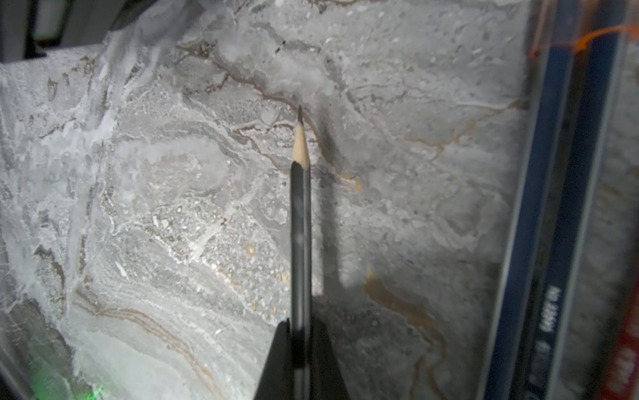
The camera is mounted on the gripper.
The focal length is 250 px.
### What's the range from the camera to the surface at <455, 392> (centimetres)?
8 cm

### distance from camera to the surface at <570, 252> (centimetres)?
7 cm

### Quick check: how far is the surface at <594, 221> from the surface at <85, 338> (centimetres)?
24 cm

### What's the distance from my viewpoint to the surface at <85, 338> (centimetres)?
15 cm

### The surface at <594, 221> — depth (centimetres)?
7 cm

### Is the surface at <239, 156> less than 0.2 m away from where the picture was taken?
yes

